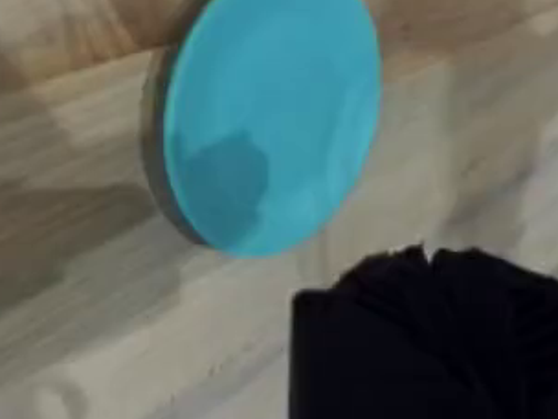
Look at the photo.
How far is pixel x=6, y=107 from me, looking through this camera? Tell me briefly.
Close to 18.8 cm.

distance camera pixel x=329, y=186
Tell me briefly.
It's about 29.2 cm away.

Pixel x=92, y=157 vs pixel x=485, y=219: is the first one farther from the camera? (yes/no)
no

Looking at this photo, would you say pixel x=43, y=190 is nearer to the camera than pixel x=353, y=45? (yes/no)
yes

